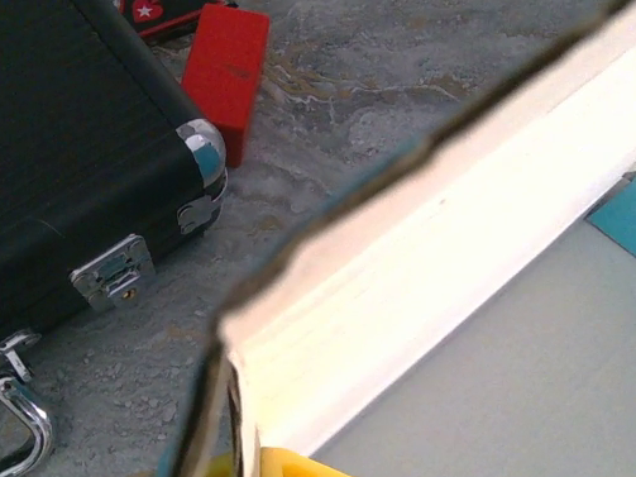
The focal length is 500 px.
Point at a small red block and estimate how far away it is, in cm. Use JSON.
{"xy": [226, 58], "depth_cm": 20.5}
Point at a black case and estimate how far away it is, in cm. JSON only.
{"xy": [15, 136], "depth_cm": 15.0}
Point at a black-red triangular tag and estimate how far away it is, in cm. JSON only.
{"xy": [156, 12], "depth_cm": 23.7}
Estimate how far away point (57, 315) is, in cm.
17.0
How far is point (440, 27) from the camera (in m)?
0.26
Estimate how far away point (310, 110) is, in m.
0.24
